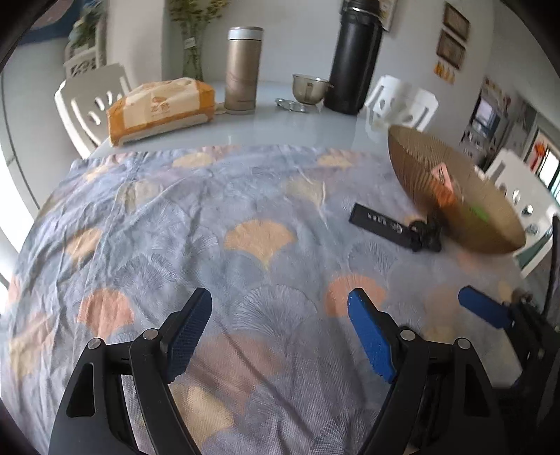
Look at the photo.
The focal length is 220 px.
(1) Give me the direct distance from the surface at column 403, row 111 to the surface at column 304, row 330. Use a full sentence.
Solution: Taking depth into account, the surface at column 403, row 111 and the surface at column 304, row 330 are 86.8 cm apart.
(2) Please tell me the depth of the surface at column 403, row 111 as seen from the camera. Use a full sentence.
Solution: The picture puts the surface at column 403, row 111 at a depth of 62.7 cm.
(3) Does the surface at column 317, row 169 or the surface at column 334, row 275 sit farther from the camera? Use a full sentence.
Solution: Of the surface at column 317, row 169 and the surface at column 334, row 275, the more distant from the viewpoint is the surface at column 317, row 169.
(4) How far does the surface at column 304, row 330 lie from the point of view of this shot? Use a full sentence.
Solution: The surface at column 304, row 330 appears at a camera distance of 13.0 cm.
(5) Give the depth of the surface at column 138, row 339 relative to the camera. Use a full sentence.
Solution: Looking through the camera, the surface at column 138, row 339 is about 6.4 cm away.
